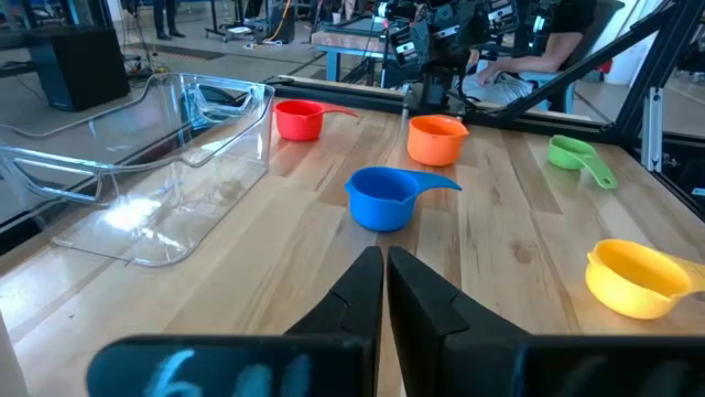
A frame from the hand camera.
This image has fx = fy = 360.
Which direction should a lid resting on the orange cup @ <436, 149> be shifted in the image to cover the yellow cup @ <666, 276> instead, right or left?

right

Nudging the yellow cup @ <666, 276> so it sits nearer the image's vertical centre line means moving it which way, right or left?

left

If the yellow cup @ <666, 276> were picked up and set down right beside the orange cup @ <436, 149>, would it have moved mostly toward the camera or away from the camera?

away from the camera

